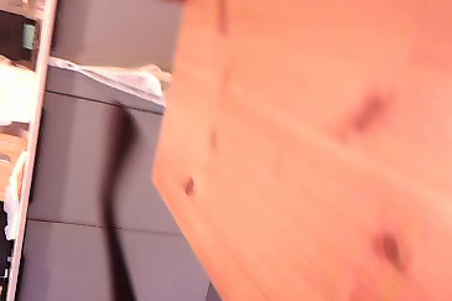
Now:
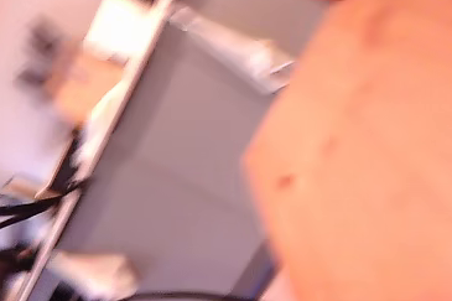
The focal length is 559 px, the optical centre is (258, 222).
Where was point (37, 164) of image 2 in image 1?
out of view
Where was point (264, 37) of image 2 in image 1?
[145, 64]
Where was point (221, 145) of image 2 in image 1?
[144, 178]
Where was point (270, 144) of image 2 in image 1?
[167, 157]
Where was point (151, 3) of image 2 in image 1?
[31, 63]
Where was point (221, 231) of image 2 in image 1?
[173, 260]
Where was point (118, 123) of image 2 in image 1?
[35, 190]
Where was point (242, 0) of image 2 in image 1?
[116, 34]
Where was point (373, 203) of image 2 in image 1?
[259, 178]
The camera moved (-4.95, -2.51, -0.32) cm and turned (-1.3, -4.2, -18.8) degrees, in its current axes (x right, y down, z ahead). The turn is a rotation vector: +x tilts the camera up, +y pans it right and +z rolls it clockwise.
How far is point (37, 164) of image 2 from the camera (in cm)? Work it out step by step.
Match in image 1: out of view, so can't triangulate
Estimated depth ≈ 259.6 cm
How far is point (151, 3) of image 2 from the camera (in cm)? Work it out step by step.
Match in image 1: (31, 63)
Lens distortion: small
With the camera's turn undone = (31, 63) rotated by (1.3, 4.2, 18.8) degrees = (139, -4)
Parallax in x = 139 − 151 = -12 px
Pixels from centre = 139 − 258 = -119 px
Depth = (focal length × move right − pixels from centre × move ahead) / parallax = (559 × (-4.95) − (-119) × (-0.32)) / (-12) = (-2767.05 − 38.08) / (-12) = -2805.13 / (-12) = 233.8 cm
